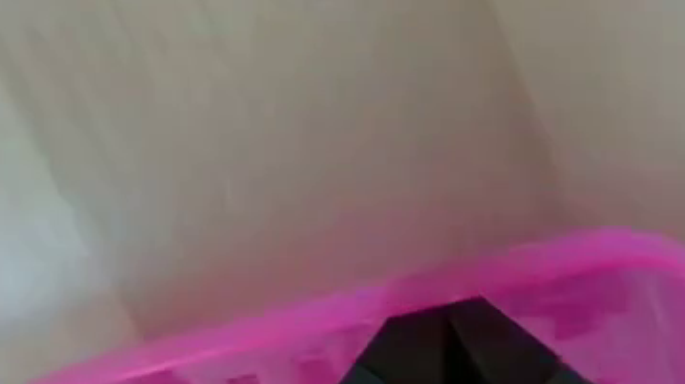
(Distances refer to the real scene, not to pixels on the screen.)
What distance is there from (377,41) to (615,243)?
5.5 cm

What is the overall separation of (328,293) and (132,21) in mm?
63

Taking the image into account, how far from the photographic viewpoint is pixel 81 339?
14.3cm

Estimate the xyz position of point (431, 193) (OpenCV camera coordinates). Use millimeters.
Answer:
(17, 0, 113)

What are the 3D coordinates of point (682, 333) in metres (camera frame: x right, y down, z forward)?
(0.061, 0.025, 0.106)

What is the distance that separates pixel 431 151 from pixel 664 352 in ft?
0.18

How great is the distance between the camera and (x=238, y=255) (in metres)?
0.13

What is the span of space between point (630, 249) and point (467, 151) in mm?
33

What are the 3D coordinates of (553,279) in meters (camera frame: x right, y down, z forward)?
(0.038, 0.016, 0.108)

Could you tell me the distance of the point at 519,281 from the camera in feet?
0.36

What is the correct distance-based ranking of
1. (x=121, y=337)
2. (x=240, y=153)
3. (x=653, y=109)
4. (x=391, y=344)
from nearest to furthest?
(x=391, y=344)
(x=653, y=109)
(x=240, y=153)
(x=121, y=337)

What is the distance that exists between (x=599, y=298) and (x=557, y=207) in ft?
0.06

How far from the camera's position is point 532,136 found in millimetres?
106

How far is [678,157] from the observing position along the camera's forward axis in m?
0.10

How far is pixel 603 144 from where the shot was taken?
10.3 cm

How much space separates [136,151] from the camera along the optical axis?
0.13m

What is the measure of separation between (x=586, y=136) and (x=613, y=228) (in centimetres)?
1.7

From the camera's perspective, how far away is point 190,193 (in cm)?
12.5

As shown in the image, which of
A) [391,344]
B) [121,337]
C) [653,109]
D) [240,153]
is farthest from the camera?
[121,337]

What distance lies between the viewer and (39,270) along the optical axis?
0.14 metres

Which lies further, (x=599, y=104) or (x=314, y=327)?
(x=314, y=327)

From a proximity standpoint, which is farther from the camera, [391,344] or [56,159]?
[56,159]
